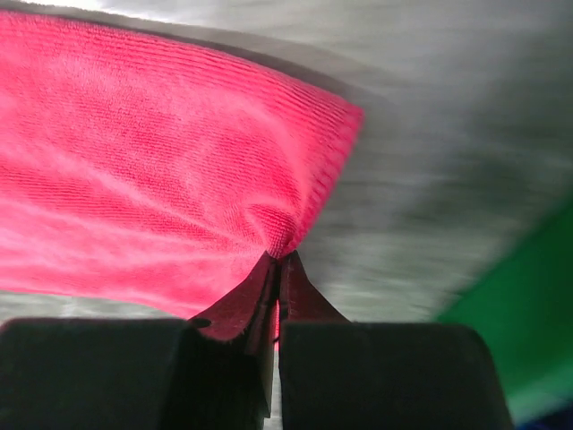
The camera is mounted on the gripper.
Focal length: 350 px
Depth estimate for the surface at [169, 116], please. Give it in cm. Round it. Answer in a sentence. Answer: It's about 12 cm away.
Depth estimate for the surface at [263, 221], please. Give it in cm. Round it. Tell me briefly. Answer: 14 cm, roughly.
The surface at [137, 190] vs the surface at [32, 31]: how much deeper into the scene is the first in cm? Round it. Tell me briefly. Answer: Approximately 4 cm.
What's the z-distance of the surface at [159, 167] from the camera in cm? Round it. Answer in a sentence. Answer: It's roughly 13 cm from the lens.
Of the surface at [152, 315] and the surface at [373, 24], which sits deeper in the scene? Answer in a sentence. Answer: My answer is the surface at [152, 315].
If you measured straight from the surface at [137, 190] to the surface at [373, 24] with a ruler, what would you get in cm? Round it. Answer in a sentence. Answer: It comes to 10 cm.
